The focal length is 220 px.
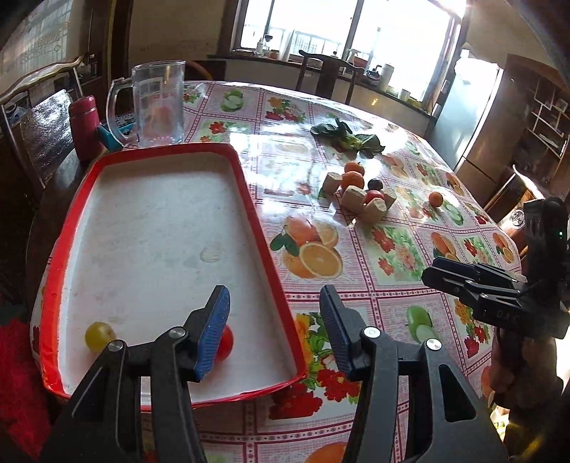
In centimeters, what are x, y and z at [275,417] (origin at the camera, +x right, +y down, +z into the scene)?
(0.1, 13.4, 11.8)

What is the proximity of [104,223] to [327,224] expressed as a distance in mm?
267

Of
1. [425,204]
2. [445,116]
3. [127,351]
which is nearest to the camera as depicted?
[127,351]

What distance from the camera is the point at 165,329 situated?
0.145m

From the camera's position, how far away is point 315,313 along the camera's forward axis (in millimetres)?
182

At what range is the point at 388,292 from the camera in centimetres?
20.9

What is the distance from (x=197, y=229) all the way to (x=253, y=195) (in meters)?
0.089

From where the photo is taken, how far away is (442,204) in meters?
0.380

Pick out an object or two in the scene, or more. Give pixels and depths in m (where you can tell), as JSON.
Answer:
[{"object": "pink bottle", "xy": [84, 122]}, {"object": "yellow-green fruit", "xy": [100, 335], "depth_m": 0.109}, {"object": "clear glass jug", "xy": [159, 103]}, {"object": "small red fruit", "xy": [225, 342]}, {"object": "red-rimmed white tray", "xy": [196, 219], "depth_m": 0.226}]

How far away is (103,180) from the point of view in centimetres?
22.9

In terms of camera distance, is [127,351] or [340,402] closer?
[127,351]

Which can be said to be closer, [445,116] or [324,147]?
[324,147]

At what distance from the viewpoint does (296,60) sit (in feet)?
4.168

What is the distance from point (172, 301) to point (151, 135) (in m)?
0.251

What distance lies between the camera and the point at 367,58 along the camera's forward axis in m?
1.203

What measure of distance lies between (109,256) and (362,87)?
1.796m

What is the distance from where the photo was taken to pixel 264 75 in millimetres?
1292

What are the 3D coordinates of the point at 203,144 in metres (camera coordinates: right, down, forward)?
(-0.100, -0.126, 0.282)
